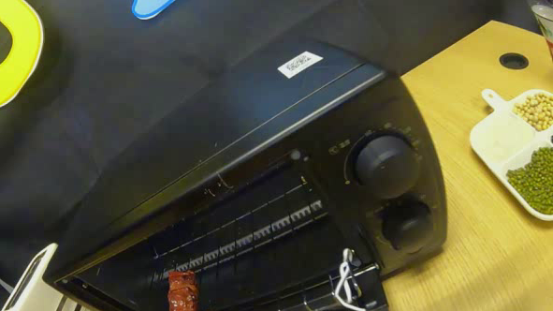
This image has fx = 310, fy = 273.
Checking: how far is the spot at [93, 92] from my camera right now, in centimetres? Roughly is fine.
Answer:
45
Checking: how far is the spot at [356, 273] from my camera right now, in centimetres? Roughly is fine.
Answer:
21
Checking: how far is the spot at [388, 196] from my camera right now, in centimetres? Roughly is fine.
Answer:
15
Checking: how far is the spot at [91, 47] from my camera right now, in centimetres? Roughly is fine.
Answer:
41
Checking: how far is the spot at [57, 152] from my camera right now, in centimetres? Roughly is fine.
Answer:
47
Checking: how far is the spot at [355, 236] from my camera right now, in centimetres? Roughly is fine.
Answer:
19
